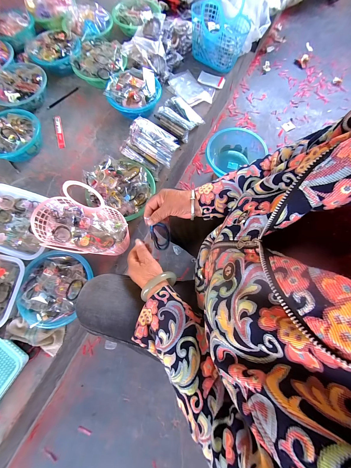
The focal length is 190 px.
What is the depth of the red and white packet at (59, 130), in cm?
82.0
